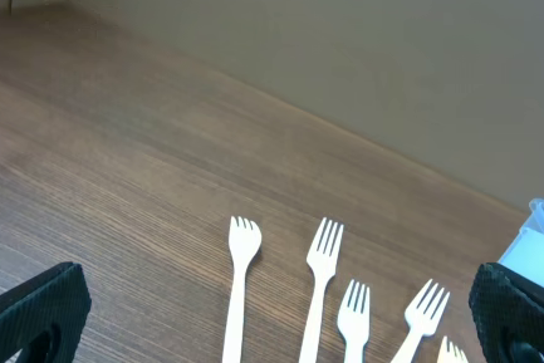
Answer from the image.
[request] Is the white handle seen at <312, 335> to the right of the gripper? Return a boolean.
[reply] True
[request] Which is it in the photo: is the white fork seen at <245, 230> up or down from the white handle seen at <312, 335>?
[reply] Up.
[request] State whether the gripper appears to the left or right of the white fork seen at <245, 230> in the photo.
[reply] Right.
